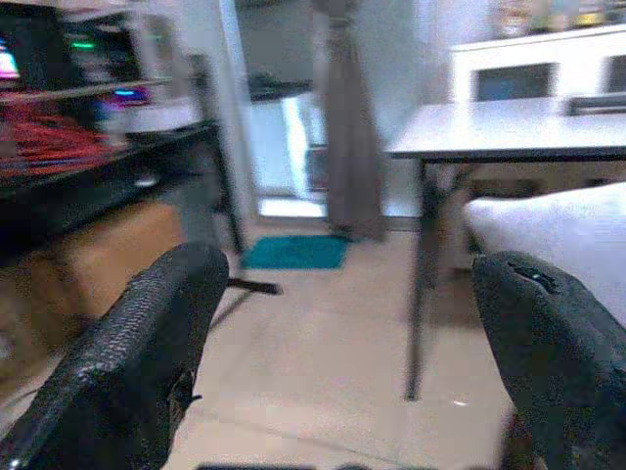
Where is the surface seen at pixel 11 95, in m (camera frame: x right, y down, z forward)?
(-0.681, -0.312, 0.872)

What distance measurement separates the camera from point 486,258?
0.319 feet

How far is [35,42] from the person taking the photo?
0.96 metres

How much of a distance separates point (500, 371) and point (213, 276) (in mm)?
68

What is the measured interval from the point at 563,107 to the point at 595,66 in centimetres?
31.6

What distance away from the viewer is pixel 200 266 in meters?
0.08

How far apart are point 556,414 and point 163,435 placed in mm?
67

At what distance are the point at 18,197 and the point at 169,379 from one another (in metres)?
1.15

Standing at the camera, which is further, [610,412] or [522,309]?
[522,309]

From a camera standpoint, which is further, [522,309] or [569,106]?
[569,106]

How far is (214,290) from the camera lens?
0.285 ft

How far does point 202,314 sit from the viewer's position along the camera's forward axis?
7.7 cm

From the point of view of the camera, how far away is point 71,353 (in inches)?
2.46

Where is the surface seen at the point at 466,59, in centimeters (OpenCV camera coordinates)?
(44.6, -53.7, 120.2)

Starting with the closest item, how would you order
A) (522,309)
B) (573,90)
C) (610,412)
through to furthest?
(610,412) → (522,309) → (573,90)

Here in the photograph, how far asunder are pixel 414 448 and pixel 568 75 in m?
1.10

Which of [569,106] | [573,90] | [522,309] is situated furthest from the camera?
[573,90]

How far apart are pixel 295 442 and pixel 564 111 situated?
1.02m

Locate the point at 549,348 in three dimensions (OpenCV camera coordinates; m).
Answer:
(0.041, 0.020, 0.071)

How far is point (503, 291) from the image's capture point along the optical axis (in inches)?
3.33

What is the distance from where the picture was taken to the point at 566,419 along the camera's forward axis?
0.07 meters

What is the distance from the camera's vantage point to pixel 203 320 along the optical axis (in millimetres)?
79

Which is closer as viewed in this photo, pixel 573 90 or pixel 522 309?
pixel 522 309
